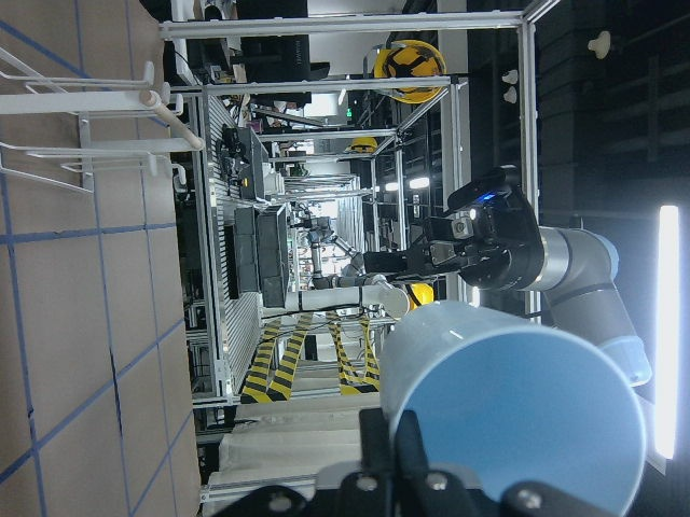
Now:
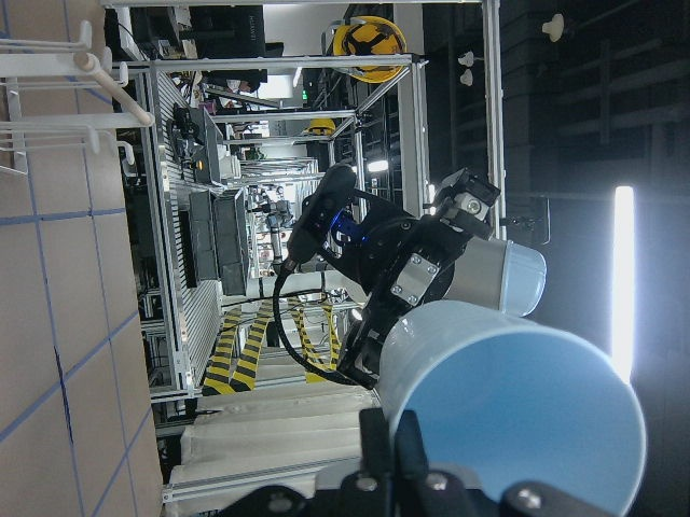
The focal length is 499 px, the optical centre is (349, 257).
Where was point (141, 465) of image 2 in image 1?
[182, 465]
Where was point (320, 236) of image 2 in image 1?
moved
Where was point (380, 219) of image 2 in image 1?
moved
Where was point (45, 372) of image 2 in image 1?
[101, 370]
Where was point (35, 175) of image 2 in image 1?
[99, 193]
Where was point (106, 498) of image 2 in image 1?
[149, 492]
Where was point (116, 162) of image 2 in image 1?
[170, 181]
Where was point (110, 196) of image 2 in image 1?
[163, 212]
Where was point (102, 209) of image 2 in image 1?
[155, 223]
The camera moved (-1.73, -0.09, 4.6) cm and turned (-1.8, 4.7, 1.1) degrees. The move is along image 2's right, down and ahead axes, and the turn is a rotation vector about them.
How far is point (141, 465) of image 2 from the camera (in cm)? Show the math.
Match in image 1: (182, 465)
Lens distortion: small
Corrected for the turn = (182, 465) rotated by (1.8, -4.7, -1.1) degrees = (142, 457)
Shift in y = 457 - 465 = -8 px, too small to triangulate
Depth ≈ 112.1 cm
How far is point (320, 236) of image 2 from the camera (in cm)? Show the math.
Match in image 1: it moved, so can't triangulate
Depth ≈ 38.2 cm
